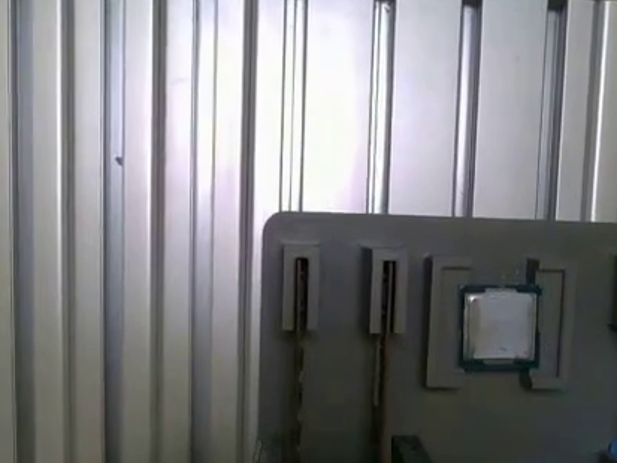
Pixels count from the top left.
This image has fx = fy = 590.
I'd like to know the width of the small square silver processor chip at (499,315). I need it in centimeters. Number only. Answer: 3.3
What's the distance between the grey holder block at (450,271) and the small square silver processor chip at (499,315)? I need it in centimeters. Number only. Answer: 2.9
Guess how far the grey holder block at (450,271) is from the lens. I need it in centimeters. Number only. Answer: 25.7
